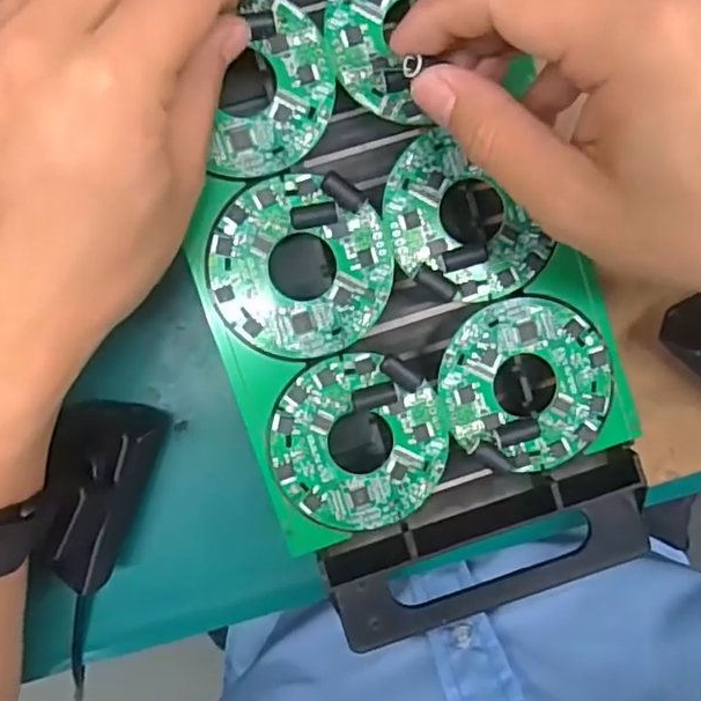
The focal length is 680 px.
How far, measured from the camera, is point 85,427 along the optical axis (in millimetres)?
275

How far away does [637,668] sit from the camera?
0.305 metres

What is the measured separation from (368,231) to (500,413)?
8.8 centimetres

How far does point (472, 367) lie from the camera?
26.9cm

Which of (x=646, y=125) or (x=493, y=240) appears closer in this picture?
(x=646, y=125)

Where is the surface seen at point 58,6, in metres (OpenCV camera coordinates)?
(-0.079, -0.093, 0.185)

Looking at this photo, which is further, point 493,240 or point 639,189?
point 493,240

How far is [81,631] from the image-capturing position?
0.984ft

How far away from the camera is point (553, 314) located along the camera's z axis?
0.882ft

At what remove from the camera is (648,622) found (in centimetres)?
32.2

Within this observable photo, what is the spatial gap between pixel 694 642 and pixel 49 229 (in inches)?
12.19

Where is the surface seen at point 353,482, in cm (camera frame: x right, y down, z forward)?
(0.1, 5.2, 26.9)

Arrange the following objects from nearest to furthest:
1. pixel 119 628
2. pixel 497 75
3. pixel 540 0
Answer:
1. pixel 540 0
2. pixel 497 75
3. pixel 119 628

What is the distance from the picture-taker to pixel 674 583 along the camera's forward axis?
0.331m

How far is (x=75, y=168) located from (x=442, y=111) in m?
0.109

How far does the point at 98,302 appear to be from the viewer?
20.9 centimetres

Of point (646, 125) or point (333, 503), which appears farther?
point (333, 503)

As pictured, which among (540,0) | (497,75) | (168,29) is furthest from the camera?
(497,75)

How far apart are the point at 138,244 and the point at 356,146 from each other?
0.392ft

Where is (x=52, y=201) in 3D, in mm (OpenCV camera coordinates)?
(-82, -41, 191)

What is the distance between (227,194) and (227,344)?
0.184ft

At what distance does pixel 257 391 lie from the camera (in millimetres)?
263

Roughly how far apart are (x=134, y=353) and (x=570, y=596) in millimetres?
244
